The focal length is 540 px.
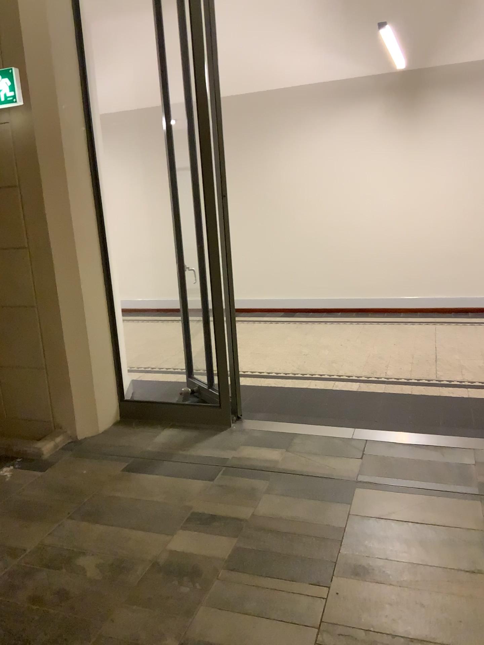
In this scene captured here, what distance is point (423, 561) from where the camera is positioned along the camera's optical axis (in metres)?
2.19

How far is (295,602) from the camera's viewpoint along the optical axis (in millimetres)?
2014

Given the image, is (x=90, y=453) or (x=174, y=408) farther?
(x=174, y=408)

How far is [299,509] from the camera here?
2631mm

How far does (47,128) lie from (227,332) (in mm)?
1701

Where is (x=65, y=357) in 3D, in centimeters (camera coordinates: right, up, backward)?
(-116, -28, -357)

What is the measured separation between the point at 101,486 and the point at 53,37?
105 inches

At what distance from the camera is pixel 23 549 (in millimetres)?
2445

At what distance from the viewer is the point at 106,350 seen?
149 inches

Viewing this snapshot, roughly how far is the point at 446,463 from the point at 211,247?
1.90m

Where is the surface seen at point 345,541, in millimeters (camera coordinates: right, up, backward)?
(458, -993, -2355)

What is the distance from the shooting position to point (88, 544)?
2.46 m

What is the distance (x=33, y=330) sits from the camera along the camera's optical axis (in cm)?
363

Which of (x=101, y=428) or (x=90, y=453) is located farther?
(x=101, y=428)

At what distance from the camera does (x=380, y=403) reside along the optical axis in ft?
12.9

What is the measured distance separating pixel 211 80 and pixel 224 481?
2.44 m

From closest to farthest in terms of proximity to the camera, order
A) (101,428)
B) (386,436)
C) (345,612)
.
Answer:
(345,612)
(386,436)
(101,428)

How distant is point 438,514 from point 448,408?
1.37 meters

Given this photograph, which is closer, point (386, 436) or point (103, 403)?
point (386, 436)

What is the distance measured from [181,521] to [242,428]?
114 centimetres

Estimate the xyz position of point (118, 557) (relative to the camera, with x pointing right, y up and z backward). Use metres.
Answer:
(-0.54, -1.06, -2.35)

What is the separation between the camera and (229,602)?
2.04 meters

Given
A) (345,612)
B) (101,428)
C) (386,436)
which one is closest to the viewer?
(345,612)
